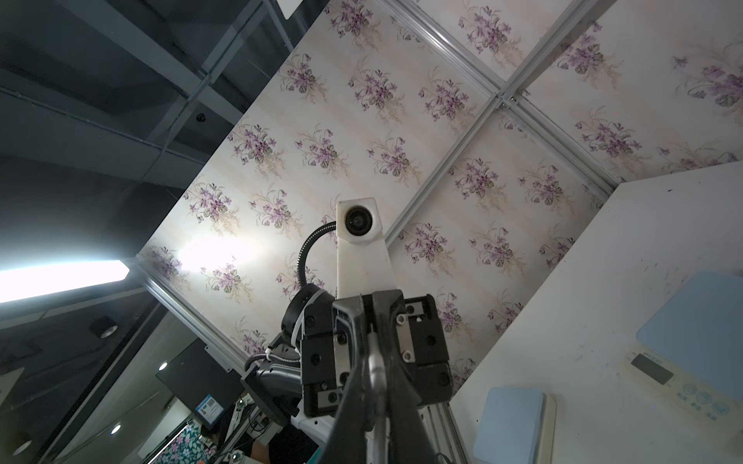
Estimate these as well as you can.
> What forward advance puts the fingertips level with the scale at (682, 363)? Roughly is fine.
154 millimeters.
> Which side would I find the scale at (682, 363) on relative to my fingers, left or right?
Right.
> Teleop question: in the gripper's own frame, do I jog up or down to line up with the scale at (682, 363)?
Down.
